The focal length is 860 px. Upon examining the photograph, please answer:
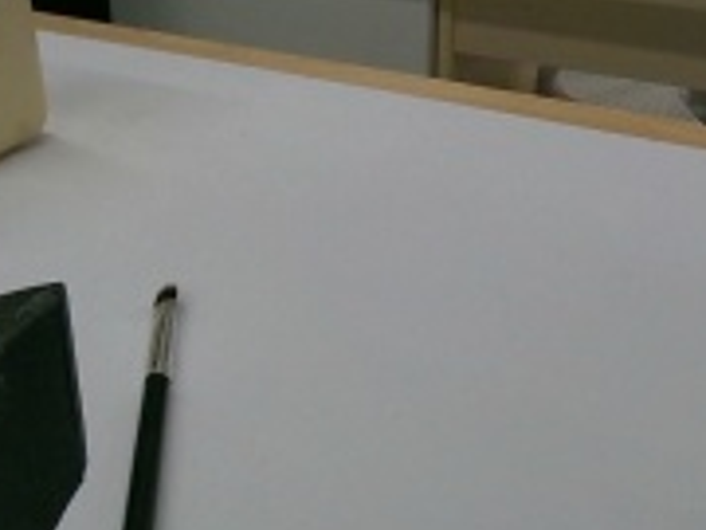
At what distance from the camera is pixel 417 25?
157.8 cm

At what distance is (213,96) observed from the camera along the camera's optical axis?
0.478 metres

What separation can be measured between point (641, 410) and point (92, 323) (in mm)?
174

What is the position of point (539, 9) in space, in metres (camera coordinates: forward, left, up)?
(1.481, -0.330, 0.448)

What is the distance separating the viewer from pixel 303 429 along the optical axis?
0.234 metres

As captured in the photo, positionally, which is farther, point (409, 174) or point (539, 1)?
point (539, 1)

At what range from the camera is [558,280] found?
30.1 cm

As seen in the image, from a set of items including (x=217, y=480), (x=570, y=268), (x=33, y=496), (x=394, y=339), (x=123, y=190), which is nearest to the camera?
(x=33, y=496)

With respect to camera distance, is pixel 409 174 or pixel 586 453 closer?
pixel 586 453

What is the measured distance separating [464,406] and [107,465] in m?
0.098

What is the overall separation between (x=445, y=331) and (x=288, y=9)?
1518 mm

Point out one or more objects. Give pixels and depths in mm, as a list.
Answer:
- brush (143, 500): 207 mm

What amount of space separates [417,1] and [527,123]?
1189 mm

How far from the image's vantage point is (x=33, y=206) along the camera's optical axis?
358 mm

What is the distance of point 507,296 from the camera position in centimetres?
29.3

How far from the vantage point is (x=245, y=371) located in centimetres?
25.8

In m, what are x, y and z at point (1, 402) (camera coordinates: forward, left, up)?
(0.077, 0.031, -0.012)

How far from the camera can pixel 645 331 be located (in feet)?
0.894
